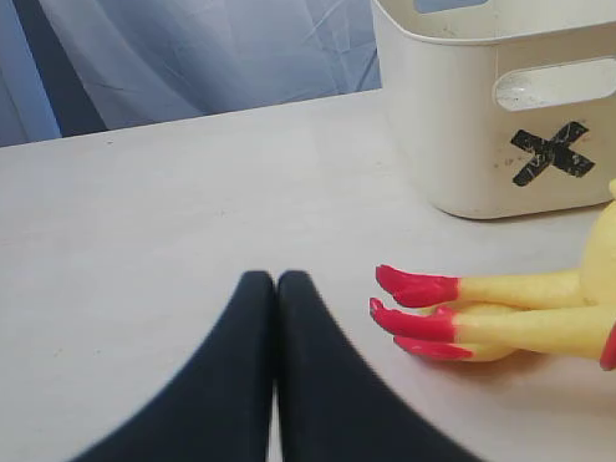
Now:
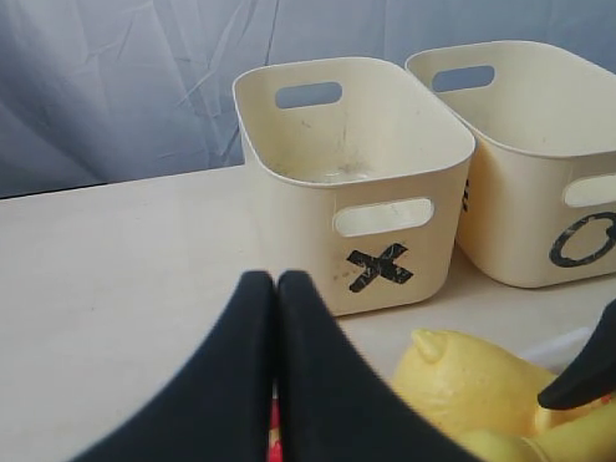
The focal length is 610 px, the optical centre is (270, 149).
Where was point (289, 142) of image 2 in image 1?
hidden
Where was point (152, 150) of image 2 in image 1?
[279, 91]
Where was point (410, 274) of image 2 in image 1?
[590, 164]
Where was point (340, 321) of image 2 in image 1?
[501, 224]
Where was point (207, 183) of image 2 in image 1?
[338, 106]
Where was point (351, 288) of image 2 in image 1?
[516, 180]
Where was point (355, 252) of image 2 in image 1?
[521, 132]
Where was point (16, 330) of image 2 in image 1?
[148, 232]
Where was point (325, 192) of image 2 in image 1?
[484, 50]
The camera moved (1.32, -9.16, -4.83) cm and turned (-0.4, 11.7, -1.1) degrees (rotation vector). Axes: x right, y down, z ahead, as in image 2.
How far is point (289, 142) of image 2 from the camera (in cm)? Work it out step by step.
Match in image 1: hidden, so can't triangulate
Estimated depth ≈ 68.6 cm
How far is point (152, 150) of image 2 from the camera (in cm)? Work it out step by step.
Match in image 1: (279, 91)
Lens distortion: small
Corrected for the turn = (279, 91) rotated by (0.4, -11.7, 1.1) degrees = (154, 85)
Parallax in y = 85 - 150 = -65 px
Pixels from centre = 85 - 149 = -64 px
Depth = (focal length * move down - pixels from centre * move ahead) / parallax = (610 * (-9.16) - (-64) * (-4.83)) / (-65) = (-5587.6 - 309.12) / (-65) = -5896.72 / (-65) = 90.7 cm
